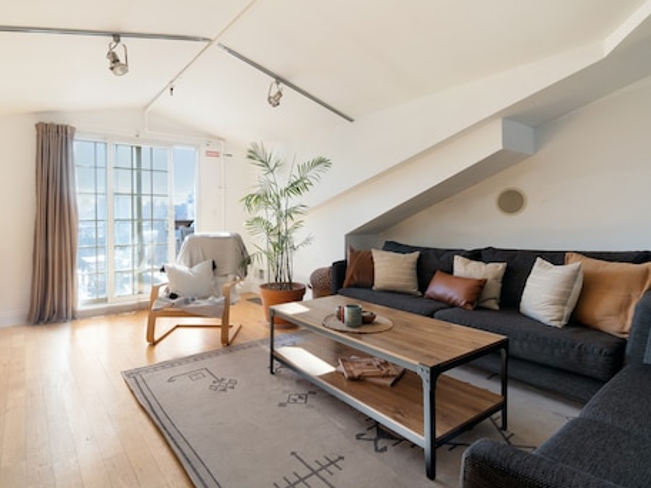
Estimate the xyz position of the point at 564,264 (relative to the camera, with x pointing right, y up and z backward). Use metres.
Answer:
(1.66, -0.14, -2.81)

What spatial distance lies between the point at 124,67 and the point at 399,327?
244cm

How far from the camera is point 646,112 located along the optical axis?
9.42ft

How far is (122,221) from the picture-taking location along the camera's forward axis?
4.12 meters

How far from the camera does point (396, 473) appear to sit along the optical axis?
5.31 ft

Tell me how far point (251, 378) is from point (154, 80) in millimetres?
2818

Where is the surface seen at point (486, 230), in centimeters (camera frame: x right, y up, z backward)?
(150, 13, -370)

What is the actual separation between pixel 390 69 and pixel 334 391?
2266 millimetres

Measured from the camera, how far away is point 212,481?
4.91 feet

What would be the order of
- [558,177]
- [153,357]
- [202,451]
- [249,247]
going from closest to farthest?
[202,451] → [153,357] → [558,177] → [249,247]

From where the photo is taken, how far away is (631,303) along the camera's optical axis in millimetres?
2343

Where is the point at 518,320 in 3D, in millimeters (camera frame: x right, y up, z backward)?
(1236, -496, -2564)

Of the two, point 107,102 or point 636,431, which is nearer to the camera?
point 636,431

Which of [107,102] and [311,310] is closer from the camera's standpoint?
[311,310]

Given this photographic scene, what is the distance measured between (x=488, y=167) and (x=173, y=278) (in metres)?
2.98

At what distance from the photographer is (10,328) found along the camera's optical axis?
10.8ft

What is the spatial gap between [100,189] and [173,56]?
1982 mm

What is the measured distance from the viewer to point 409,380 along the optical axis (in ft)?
6.94

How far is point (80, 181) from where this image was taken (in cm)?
385

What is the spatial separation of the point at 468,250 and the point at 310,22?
2.35 meters

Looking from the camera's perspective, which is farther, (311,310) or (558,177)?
(558,177)

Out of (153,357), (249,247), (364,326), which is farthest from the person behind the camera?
(249,247)

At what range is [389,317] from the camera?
7.81ft
